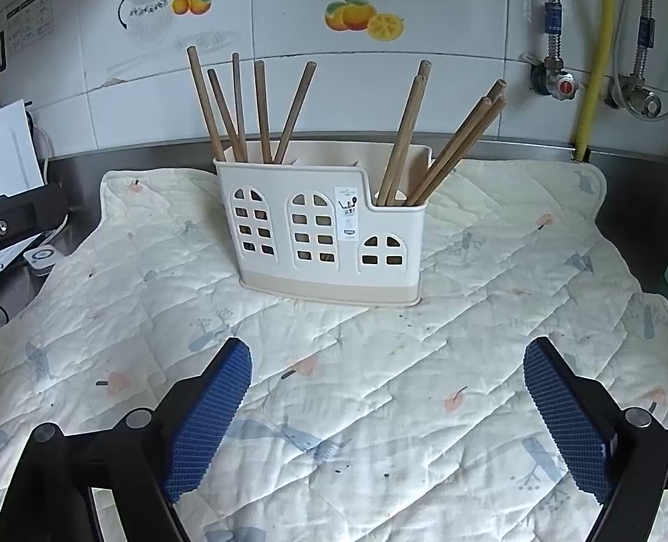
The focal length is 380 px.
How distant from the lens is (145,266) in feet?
1.456

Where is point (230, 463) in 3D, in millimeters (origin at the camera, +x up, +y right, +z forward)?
(-138, -77, 238)

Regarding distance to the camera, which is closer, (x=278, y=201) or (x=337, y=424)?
(x=337, y=424)

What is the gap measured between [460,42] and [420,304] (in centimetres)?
32.5

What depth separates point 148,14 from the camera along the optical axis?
0.409 m

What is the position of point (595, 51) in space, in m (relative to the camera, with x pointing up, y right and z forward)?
(0.289, 0.339, 0.343)

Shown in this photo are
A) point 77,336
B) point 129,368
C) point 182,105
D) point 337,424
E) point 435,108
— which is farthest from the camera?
point 182,105

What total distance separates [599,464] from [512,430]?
207 mm

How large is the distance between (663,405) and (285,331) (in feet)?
1.146

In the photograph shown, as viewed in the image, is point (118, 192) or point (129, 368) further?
point (118, 192)

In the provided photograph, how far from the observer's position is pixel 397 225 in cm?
31.5

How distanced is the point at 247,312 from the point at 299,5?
1.235ft

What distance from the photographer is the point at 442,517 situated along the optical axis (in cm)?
19.3

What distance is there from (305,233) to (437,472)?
0.740ft

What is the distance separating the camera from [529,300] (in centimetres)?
34.6

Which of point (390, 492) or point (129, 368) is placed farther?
point (129, 368)

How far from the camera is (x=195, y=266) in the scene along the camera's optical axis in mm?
441

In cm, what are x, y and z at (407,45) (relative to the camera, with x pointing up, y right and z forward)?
(28.1, 8.5, 40.1)

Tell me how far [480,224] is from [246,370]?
43.1cm

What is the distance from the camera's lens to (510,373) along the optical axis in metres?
0.279

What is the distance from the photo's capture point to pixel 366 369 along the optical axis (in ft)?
0.991

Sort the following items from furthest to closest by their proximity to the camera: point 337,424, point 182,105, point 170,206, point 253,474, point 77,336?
point 170,206 → point 182,105 → point 77,336 → point 337,424 → point 253,474

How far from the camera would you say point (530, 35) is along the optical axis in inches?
14.08
